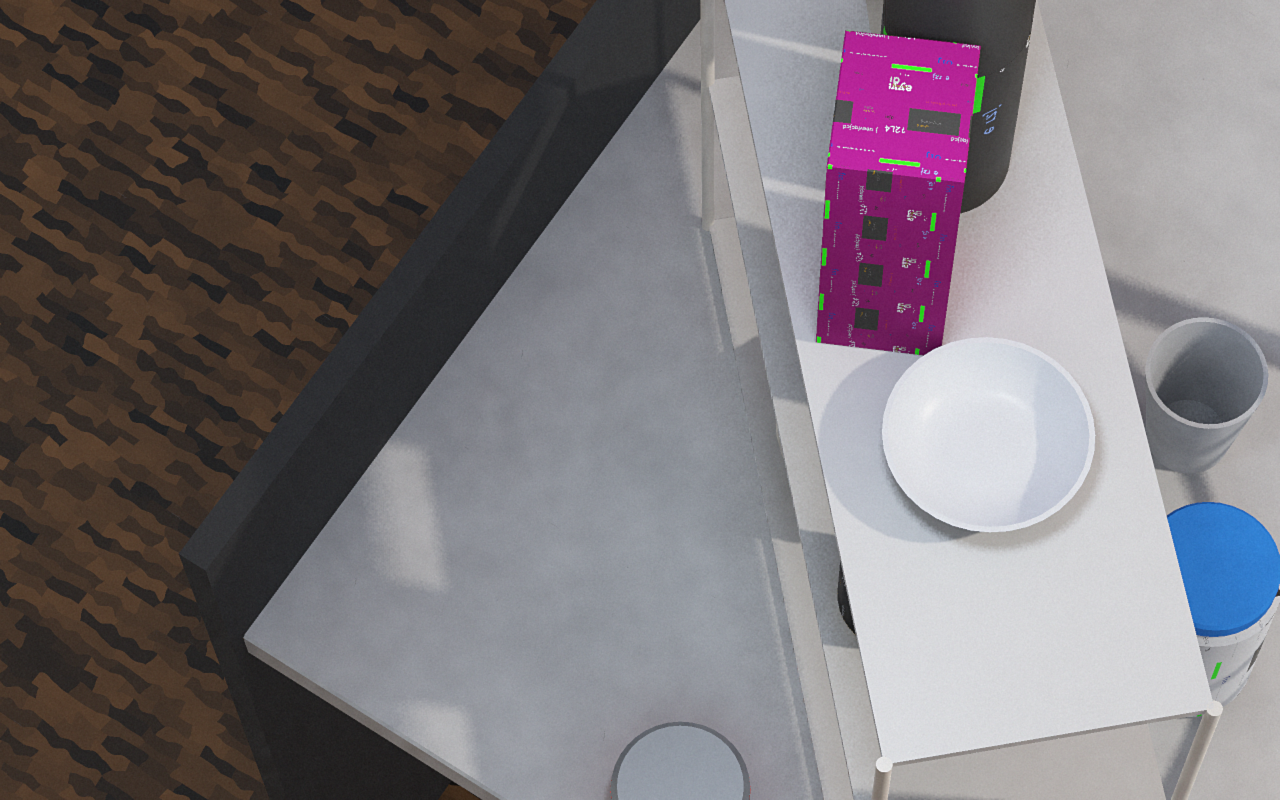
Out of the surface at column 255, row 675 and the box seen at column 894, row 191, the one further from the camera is the surface at column 255, row 675.
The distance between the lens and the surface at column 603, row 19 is 7.4 feet.
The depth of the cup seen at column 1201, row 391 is 7.5 feet.
